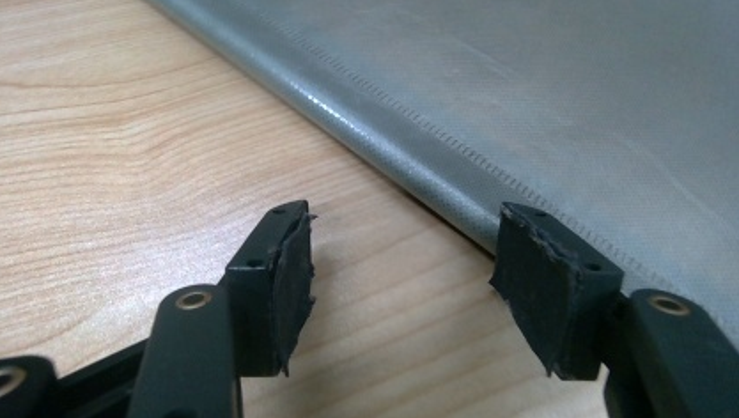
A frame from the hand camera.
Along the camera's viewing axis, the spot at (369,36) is 15.0cm out.
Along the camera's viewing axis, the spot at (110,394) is 6.0cm out.
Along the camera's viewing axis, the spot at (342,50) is 14.6cm out.
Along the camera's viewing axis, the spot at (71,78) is 13.4cm out.
